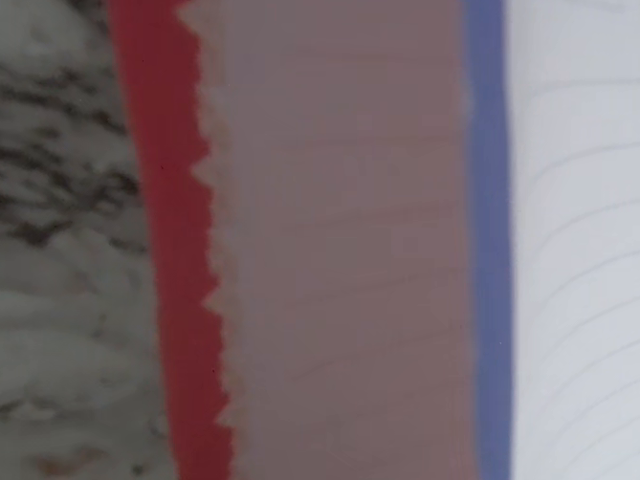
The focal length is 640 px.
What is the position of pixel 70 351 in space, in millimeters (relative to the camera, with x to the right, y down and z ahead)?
(-25, 11, 76)

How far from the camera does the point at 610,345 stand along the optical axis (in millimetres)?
102

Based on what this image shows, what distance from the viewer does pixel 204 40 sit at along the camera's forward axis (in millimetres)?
70

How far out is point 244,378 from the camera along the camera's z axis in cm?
8.1

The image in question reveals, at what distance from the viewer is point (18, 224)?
0.072 meters

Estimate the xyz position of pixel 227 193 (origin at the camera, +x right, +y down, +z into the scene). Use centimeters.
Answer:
(-0.9, -0.4, 7.4)

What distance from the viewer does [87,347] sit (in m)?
0.077

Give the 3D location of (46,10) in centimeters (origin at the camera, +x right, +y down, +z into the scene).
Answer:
(-2.3, -1.9, 6.7)

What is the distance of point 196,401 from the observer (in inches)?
3.14

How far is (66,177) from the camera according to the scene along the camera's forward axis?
7.2 cm

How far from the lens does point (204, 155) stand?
2.85 inches

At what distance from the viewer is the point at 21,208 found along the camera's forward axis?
0.071 metres
